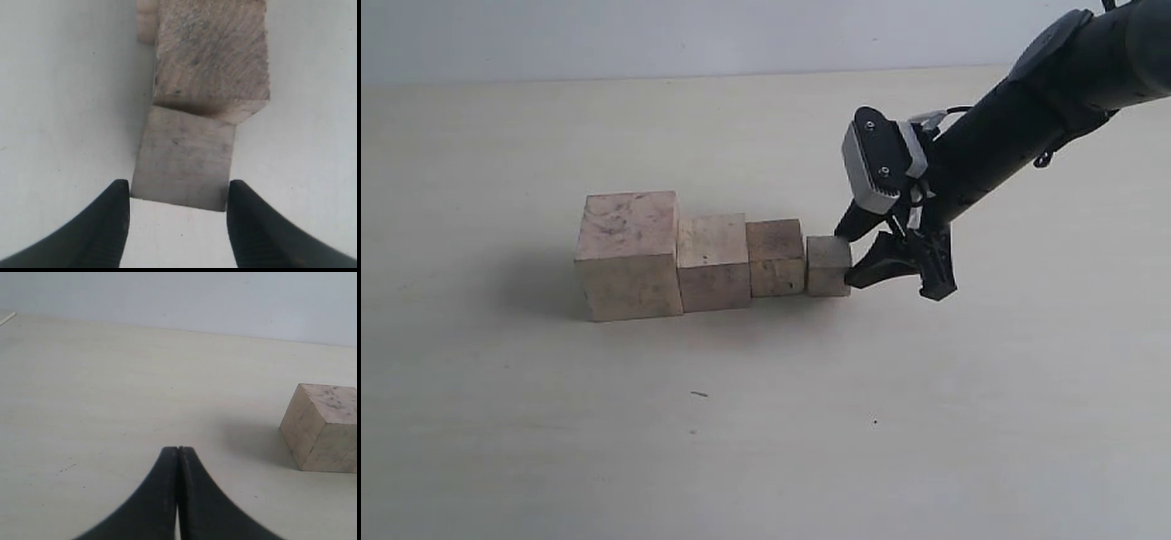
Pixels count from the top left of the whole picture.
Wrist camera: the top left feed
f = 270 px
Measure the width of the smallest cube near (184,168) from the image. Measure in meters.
0.038 meters
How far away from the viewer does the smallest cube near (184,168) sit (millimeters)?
110 millimeters
